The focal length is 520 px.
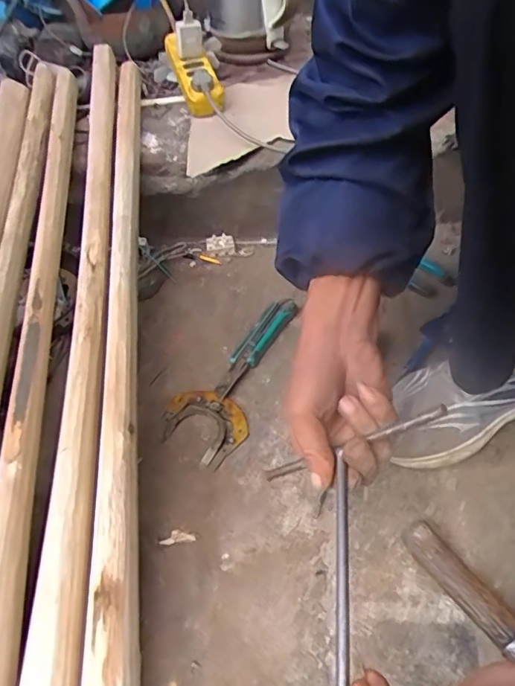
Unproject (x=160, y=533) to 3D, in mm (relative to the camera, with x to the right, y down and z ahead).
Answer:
(-99, 195, 527)

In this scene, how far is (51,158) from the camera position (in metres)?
0.743

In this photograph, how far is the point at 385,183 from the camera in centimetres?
43.4

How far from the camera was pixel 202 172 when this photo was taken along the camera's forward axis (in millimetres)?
761

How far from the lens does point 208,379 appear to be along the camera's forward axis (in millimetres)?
665

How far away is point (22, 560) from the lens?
0.459m

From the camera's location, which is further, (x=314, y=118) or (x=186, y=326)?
(x=186, y=326)

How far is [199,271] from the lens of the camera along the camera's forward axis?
0.822 metres

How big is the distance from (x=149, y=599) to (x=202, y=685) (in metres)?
0.091

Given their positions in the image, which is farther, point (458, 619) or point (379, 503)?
point (379, 503)

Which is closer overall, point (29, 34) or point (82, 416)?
point (82, 416)

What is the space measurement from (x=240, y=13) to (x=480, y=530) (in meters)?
0.902

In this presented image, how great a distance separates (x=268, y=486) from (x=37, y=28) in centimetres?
93.0

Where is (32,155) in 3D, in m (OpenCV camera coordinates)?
(-0.324, -0.269, 0.741)

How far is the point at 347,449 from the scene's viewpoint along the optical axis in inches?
15.00

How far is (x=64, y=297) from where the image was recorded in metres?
0.734

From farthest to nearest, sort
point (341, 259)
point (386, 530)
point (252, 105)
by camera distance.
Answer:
point (252, 105) > point (386, 530) > point (341, 259)

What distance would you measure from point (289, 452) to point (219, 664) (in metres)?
0.217

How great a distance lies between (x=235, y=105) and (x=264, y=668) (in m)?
0.771

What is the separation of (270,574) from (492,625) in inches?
7.73

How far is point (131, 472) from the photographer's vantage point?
0.500 metres

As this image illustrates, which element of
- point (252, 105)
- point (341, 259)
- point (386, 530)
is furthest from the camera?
point (252, 105)

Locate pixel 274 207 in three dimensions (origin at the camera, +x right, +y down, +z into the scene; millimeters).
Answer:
(29, -222, 842)
